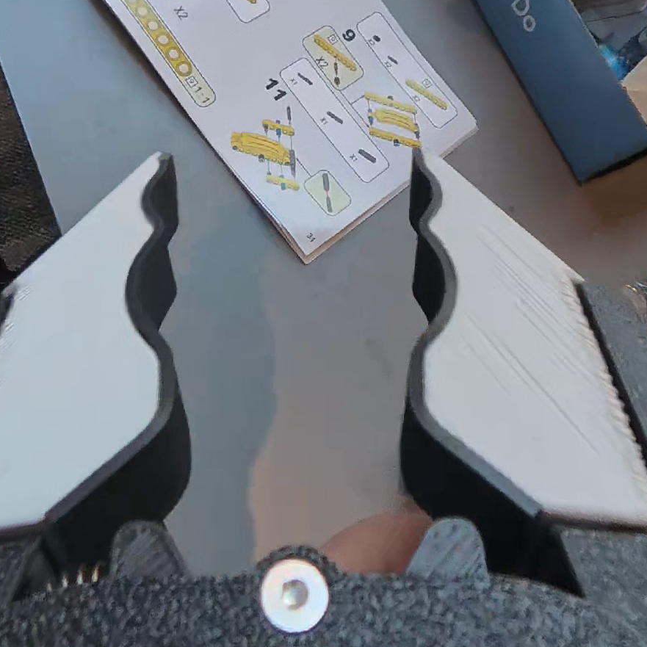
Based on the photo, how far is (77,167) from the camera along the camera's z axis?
9.67 inches

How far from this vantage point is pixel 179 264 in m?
0.26

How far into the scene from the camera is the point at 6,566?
61mm

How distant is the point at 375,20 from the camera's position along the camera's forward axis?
0.964 ft

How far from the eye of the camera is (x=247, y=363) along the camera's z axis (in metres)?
0.26

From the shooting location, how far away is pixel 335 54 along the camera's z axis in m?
0.28

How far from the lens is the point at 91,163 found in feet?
0.81

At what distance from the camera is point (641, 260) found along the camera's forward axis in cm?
32.7

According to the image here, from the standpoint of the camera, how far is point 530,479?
7.1 cm
